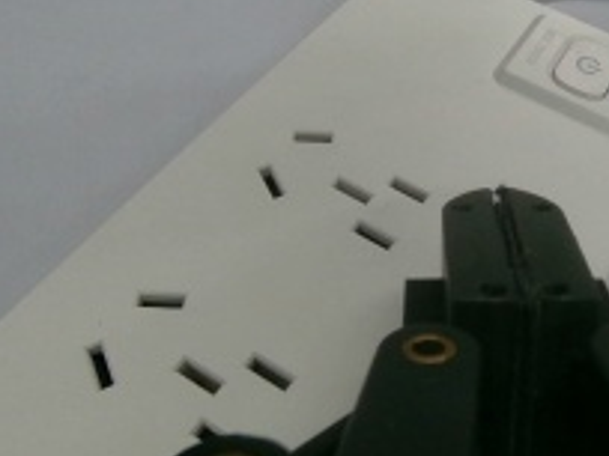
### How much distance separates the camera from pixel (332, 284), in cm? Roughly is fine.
roughly 12 cm

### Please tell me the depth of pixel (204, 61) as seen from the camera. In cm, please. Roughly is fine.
roughly 18 cm

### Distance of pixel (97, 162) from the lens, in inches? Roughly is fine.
roughly 7 in

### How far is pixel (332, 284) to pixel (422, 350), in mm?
roughly 44 mm

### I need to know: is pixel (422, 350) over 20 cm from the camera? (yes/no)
no

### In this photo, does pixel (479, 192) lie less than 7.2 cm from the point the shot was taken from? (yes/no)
no

